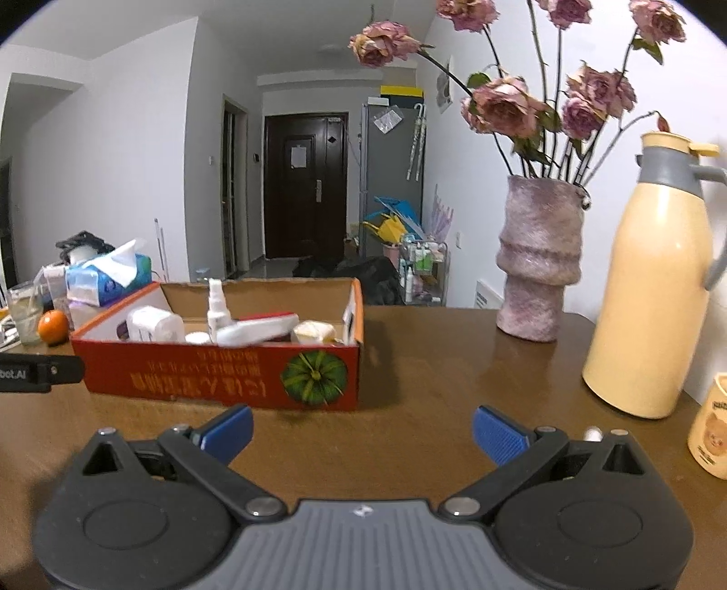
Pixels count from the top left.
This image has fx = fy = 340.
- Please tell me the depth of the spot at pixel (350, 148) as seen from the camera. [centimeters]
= 412
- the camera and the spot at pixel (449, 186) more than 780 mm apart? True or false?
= true
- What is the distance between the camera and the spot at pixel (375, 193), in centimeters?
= 278
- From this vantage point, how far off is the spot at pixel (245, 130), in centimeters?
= 341
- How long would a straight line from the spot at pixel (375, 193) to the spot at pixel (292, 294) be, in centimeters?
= 255
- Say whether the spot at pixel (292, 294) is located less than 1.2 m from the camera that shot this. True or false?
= true
